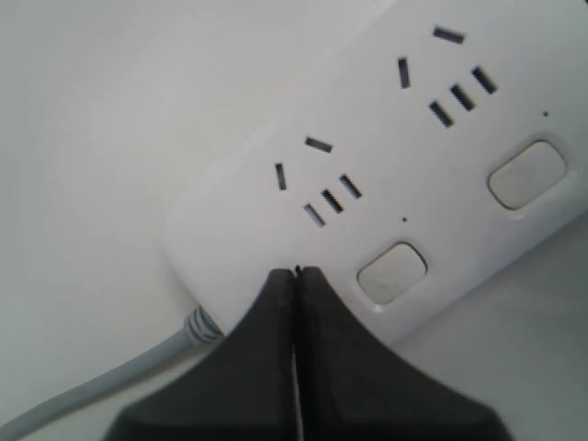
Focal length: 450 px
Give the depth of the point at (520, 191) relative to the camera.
4.3 in.
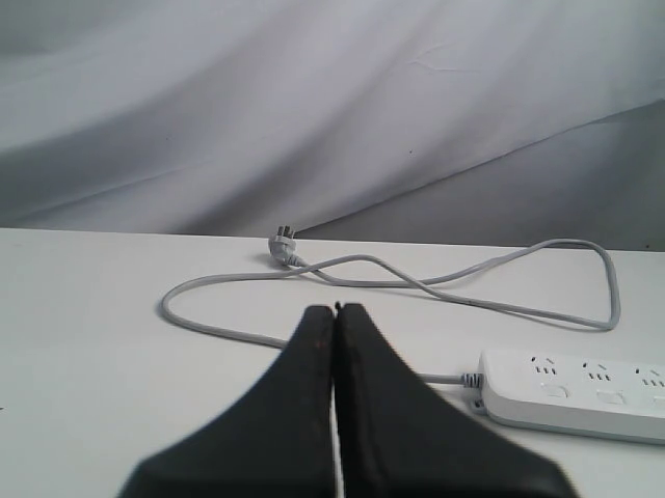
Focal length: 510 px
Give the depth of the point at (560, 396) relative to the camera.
15.6 in.
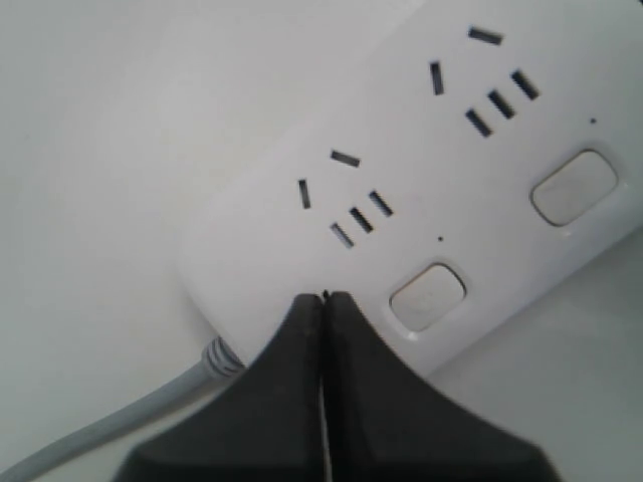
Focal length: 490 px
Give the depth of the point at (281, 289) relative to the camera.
4.8 in.
